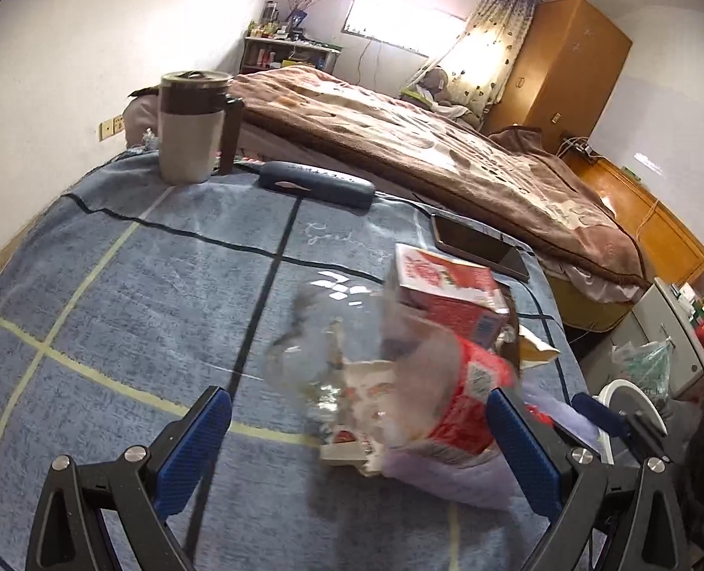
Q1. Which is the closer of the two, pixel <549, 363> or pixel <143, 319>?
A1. pixel <143, 319>

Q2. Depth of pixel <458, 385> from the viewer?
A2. 11.0 centimetres

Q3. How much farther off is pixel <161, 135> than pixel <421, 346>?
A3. 14.4 centimetres

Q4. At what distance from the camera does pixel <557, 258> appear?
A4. 77.6 centimetres

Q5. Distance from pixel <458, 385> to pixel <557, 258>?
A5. 88.5 centimetres

